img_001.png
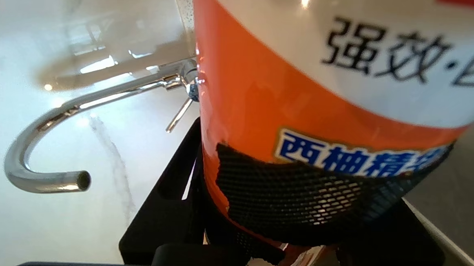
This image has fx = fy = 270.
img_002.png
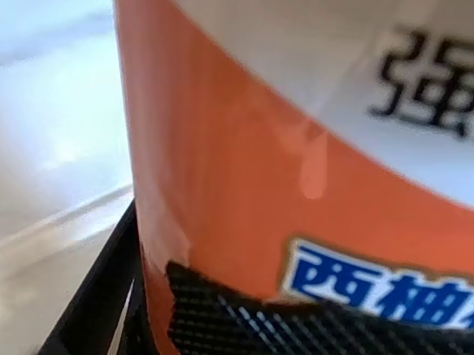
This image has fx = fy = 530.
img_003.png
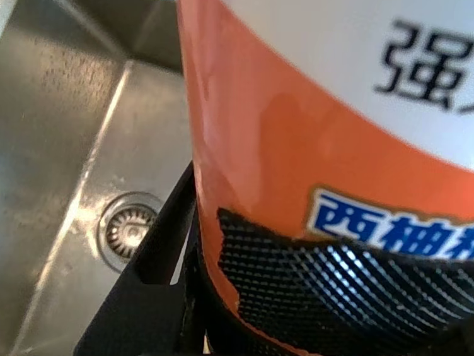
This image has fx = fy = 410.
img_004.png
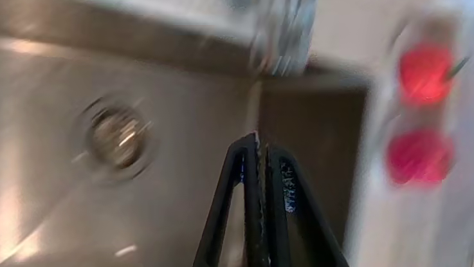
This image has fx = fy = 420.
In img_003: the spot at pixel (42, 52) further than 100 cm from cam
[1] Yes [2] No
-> 2
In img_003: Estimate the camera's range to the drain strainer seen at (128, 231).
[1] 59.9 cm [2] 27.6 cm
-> 1
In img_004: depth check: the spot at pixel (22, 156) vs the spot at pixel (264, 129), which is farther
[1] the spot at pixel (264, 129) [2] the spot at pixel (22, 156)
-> 1
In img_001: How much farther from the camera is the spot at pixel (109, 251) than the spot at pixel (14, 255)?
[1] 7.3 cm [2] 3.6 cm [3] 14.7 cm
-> 3
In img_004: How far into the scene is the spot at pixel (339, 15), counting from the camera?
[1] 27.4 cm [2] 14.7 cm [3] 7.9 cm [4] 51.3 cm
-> 4
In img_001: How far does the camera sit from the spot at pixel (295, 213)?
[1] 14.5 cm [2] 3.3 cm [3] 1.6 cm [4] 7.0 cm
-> 4
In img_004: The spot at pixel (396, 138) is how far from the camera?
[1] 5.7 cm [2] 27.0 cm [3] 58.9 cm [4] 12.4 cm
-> 3
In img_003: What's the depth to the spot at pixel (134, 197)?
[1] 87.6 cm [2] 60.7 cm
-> 2
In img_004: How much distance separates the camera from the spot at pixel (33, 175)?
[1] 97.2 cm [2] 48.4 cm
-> 2
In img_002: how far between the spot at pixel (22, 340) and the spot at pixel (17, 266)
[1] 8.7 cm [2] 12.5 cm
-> 1
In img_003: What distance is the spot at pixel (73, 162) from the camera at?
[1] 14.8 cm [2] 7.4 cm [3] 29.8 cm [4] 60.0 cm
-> 4
